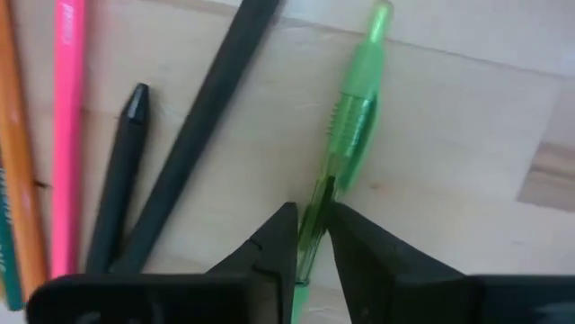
In the camera picture, the jaws need to travel toward the green pen by going up.
To aim the arm at the black marker, jog it 39 mm to the left and 30 mm up.
Laterally, the black crayon lies away from the gripper tips by 70 mm to the left.
The end effector points straight at the pink pencil after shifting 88 mm to the left and 30 mm up.
Measured left/right from the fingertips, the green pen sits 11 mm to the right.
